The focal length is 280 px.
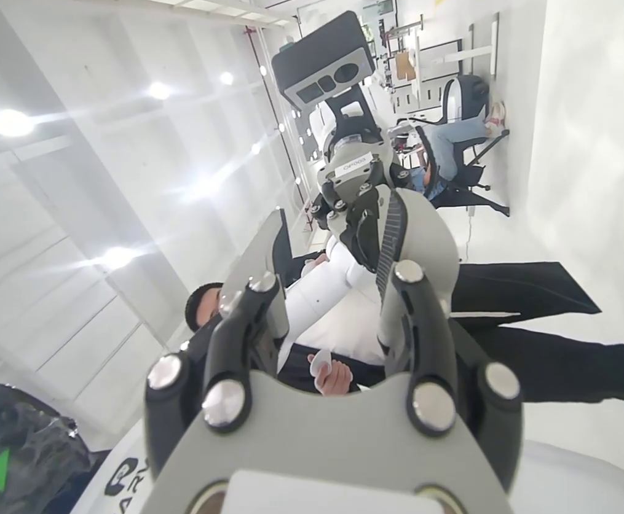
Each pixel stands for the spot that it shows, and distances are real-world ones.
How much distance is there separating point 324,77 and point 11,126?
5162 mm

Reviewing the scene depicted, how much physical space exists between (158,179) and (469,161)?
4841 mm

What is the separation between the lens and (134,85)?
433.4 centimetres

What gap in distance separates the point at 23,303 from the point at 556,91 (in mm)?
5359

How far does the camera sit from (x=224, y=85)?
563.9 centimetres

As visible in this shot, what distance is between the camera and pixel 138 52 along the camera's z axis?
425.6 cm

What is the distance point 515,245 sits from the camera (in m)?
2.255

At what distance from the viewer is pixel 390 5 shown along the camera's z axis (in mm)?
4936

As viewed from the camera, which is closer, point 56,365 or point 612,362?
point 612,362

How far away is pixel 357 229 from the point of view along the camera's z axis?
172 millimetres

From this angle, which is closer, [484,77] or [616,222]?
[616,222]

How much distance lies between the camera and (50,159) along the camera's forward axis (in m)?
3.750

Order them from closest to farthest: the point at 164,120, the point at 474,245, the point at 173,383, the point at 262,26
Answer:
the point at 173,383 < the point at 474,245 < the point at 164,120 < the point at 262,26

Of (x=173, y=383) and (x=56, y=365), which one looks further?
(x=56, y=365)

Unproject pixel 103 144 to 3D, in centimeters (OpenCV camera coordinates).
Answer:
(-312.3, -173.3, 412.7)

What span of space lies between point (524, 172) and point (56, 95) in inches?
220.67

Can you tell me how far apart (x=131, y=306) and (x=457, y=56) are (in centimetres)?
554.7

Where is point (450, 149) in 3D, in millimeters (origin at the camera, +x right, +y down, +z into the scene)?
(1194, -923, 2125)

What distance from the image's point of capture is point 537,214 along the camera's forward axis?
1.455 ft

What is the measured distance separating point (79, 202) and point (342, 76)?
5136 mm

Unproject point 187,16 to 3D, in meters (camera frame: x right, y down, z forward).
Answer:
(-2.473, -4.777, 4.851)

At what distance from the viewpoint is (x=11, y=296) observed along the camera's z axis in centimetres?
378.8

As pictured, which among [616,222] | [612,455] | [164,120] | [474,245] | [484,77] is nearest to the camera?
[616,222]
